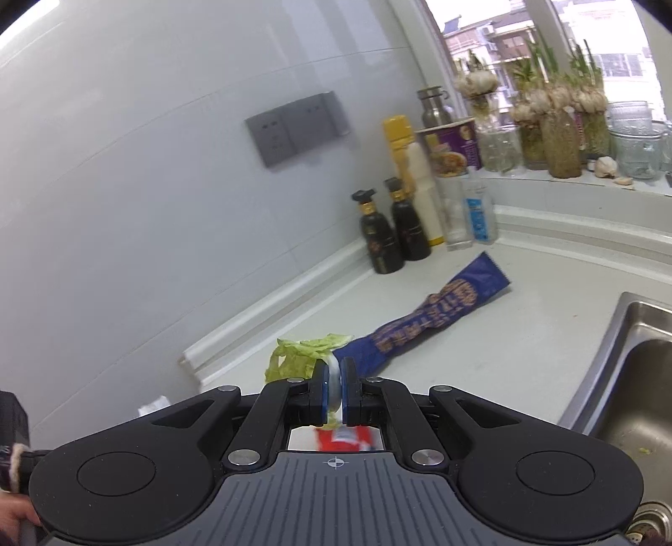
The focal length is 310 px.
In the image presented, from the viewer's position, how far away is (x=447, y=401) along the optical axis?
3.15 inches

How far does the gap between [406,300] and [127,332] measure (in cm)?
45.7

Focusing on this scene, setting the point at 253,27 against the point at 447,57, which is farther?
the point at 447,57

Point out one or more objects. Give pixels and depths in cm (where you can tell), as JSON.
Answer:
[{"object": "yellow-capped bottle", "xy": [409, 167], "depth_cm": 52.6}, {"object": "lettuce leaf", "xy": [303, 355]}, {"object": "purple cup", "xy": [452, 145], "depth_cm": 52.6}]

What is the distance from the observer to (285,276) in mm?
551

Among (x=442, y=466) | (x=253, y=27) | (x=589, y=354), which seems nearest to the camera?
(x=442, y=466)

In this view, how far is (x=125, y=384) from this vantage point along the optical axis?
17.73 inches

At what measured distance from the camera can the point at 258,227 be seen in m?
0.51

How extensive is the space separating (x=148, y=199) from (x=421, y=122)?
562mm

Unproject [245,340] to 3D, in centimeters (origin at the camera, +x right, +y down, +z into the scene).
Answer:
(-15.7, 8.3, 52.9)

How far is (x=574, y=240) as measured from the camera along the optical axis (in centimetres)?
38.1

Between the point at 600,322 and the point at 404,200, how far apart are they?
38.6 centimetres

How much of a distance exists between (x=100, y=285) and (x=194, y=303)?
168mm

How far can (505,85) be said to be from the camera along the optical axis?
1.347 ft

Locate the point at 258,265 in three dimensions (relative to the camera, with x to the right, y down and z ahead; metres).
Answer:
(-0.133, -0.047, 0.525)

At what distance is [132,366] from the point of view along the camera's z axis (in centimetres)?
45.2

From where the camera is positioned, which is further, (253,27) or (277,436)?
(253,27)

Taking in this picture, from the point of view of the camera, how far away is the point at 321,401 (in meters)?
0.09
